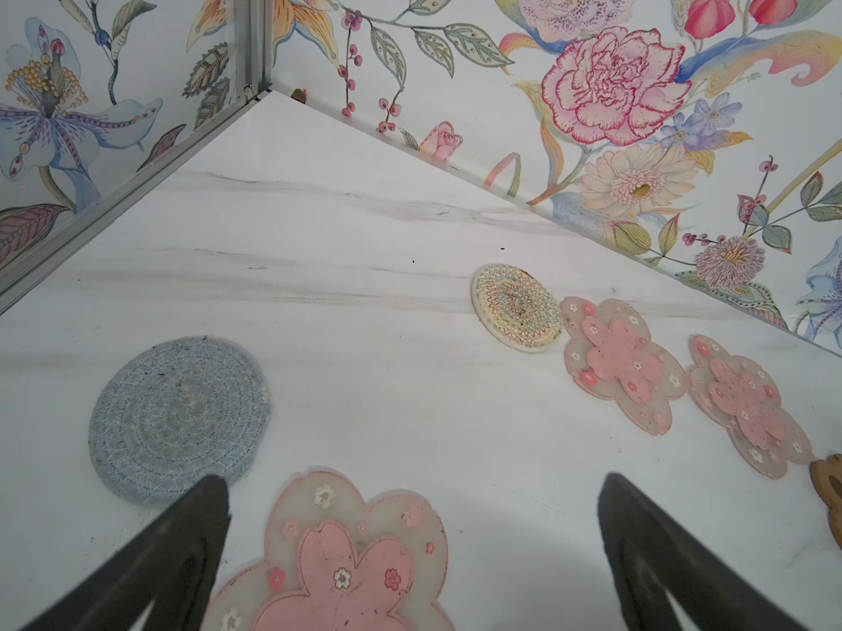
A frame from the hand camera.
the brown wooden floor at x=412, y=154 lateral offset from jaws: Brown wooden floor not visible.
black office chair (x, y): Not in frame.
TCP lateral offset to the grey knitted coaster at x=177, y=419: Left: 6.2in.
